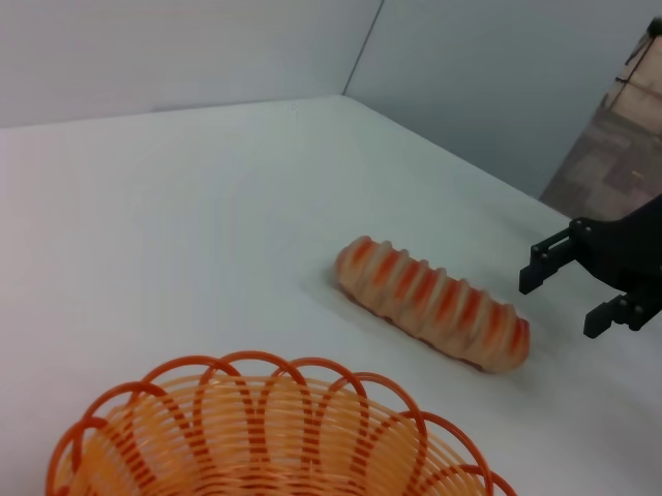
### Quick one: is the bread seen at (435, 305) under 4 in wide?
yes

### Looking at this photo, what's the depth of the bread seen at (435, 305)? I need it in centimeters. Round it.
The depth is 42 cm.

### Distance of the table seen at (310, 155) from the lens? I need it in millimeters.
Close to 643 mm.

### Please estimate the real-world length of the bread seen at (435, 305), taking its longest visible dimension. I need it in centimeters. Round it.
That's around 14 cm.

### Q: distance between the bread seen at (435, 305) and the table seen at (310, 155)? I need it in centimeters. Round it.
Roughly 28 cm in a straight line.

